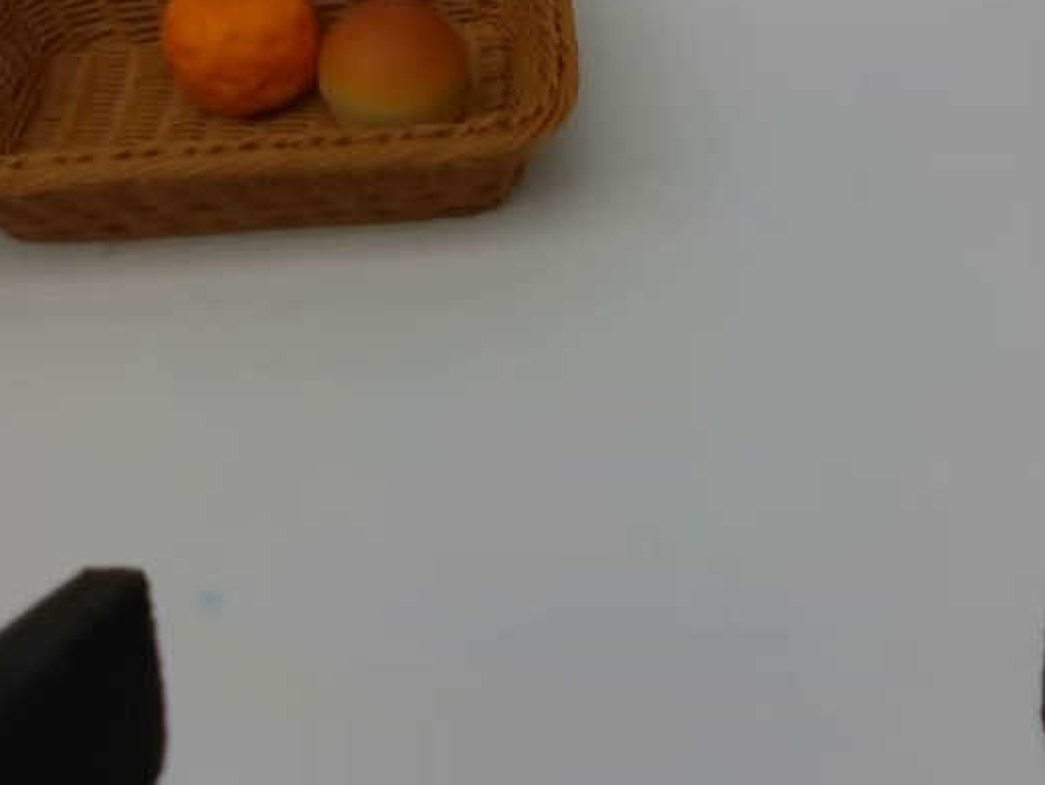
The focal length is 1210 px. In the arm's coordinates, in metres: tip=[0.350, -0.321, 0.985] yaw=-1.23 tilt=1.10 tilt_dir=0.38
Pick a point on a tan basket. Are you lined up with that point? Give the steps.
Tan basket: pixel (37, 187)
Spot straight below the gripper: below the picture
Error right in the picture ≈ -0.227 m
Error up in the picture ≈ 0.300 m
Picture right, in the arm's axes = (cos(yaw), sin(yaw)) = (cos(-1.23), sin(-1.23)) = (0.334, -0.942)
Picture up, in the arm's axes = (-sin(yaw), cos(yaw)) = (0.942, 0.334)
Move = error right * picture right + error up * picture up = -0.227 * (0.334, -0.942) + 0.300 * (0.942, 0.334) = (0.207, 0.314) m
New position = tip + move = (0.350, -0.321) + (0.207, 0.314) = (0.557, -0.007) m
Distance to move = sqrt(0.207^2 + 0.314^2) = 0.376 m
Lined up (within 0.02 m)? 0.376 >= 0.02, so no
